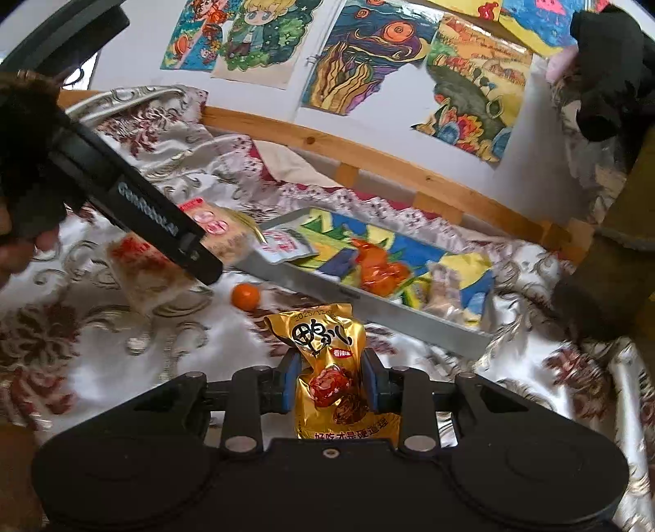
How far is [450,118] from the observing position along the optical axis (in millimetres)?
620

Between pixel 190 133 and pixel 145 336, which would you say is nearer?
pixel 145 336

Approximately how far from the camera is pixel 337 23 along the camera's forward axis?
0.581m

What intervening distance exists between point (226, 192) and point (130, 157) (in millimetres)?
221

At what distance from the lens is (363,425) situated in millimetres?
116

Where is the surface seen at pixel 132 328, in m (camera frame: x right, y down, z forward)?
(-0.160, 0.037, 0.206)

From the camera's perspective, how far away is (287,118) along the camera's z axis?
705 mm

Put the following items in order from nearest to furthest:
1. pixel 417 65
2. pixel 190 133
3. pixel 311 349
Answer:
pixel 311 349
pixel 190 133
pixel 417 65

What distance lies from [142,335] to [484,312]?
0.383m

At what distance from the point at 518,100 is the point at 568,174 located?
0.227 metres

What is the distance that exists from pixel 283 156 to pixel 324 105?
7.15 inches

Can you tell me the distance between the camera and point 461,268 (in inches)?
19.12

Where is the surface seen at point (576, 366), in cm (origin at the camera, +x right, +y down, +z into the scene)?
(30.5, 10.5, 27.9)

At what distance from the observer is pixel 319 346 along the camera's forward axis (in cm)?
13.9

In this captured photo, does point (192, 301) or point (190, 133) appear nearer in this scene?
point (192, 301)

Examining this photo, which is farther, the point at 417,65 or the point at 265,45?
the point at 265,45

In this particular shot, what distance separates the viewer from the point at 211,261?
16.7cm

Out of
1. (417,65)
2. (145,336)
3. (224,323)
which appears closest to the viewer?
(145,336)

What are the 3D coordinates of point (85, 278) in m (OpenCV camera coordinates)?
(-0.229, -0.003, 0.217)

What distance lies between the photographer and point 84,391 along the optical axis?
146 millimetres

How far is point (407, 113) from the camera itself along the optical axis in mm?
640

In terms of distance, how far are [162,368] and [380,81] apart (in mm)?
744

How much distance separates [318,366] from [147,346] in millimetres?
154
